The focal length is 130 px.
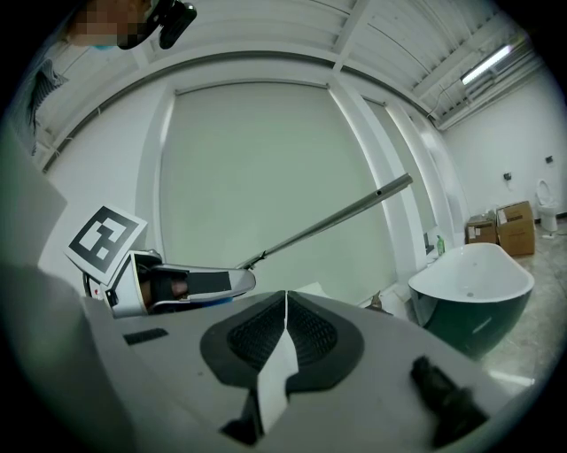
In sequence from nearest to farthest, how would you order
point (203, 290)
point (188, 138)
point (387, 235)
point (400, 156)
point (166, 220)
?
point (203, 290) → point (166, 220) → point (188, 138) → point (387, 235) → point (400, 156)

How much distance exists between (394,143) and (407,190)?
0.891m

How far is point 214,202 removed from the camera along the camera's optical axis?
70.1 centimetres

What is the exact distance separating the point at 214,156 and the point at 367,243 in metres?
1.196

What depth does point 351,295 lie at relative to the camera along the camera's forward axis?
80.5cm

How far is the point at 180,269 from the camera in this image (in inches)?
3.93

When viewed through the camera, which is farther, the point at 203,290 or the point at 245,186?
the point at 245,186

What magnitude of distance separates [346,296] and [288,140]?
1159 millimetres

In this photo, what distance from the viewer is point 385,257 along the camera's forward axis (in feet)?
2.999

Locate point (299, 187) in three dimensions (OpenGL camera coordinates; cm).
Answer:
(9.3, 24.6, -82.1)

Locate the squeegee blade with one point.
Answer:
(328, 220)

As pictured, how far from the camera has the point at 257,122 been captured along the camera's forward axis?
82.8cm

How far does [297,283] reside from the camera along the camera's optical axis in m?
0.735

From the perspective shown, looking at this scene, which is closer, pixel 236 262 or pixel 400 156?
pixel 236 262

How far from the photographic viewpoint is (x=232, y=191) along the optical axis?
2.393 ft

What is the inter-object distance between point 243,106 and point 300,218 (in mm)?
997

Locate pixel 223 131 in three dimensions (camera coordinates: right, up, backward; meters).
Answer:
(-0.425, 0.658, -0.767)

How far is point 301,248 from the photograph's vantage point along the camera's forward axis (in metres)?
0.770
